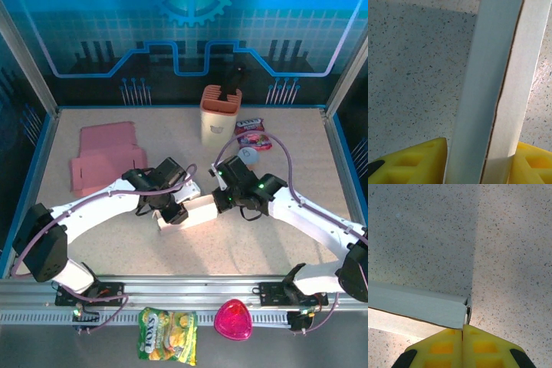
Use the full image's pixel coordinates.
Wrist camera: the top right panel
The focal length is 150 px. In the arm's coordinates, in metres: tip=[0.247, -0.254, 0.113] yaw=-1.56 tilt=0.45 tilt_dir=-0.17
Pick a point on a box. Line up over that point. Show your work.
Box: at (503, 76)
Spot straight below the gripper: (474, 146)
Gap right in the image ≈ 0.009 m
Gap up in the image ≈ 0.042 m
Image right, in the arm's axes = (cos(yaw), sin(yaw)) = (cos(-1.56), sin(-1.56)) = (0.011, -1.000)
Image up, in the arm's axes = (-sin(yaw), cos(yaw)) = (1.000, 0.011)
Move = gap right × image right + gap up × image up = 0.009 × (0.011, -1.000) + 0.042 × (1.000, 0.011) = (0.042, -0.009) m
Target = tip + move = (0.247, -0.254) + (0.042, -0.009) = (0.289, -0.263) m
Distance to move = √(0.042² + (-0.009)²) = 0.043 m
Lined up before moving (within 0.02 m)? 0.043 ≥ 0.02, so no
